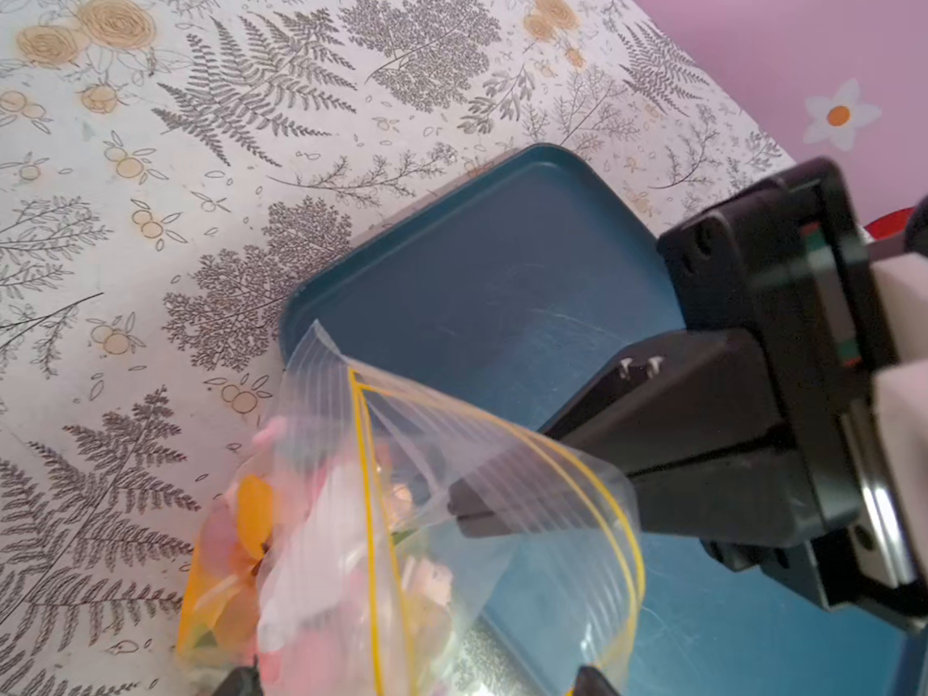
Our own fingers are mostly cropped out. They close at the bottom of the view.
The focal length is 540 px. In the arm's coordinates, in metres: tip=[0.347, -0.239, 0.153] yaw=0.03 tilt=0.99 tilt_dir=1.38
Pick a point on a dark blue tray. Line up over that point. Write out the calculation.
Dark blue tray: at (502, 291)
Where the gripper would land: (312, 684)
Gap right in the picture ≈ 0.092 m
Gap up in the picture ≈ 0.190 m
Picture right, in the arm's axes = (cos(yaw), sin(yaw)) = (cos(0.03), sin(0.03)) = (1.000, 0.030)
Picture up, in the arm's axes = (-sin(yaw), cos(yaw)) = (-0.030, 1.000)
Move = gap right × picture right + gap up × picture up = 0.092 × (1.000, 0.030) + 0.190 × (-0.030, 1.000) = (0.086, 0.193) m
Target = tip + move = (0.347, -0.239) + (0.086, 0.193) = (0.433, -0.046) m
Length of the move = √(0.086² + 0.193²) = 0.211 m
Already lined up (within 0.02 m)? 0.211 ≥ 0.02, so no
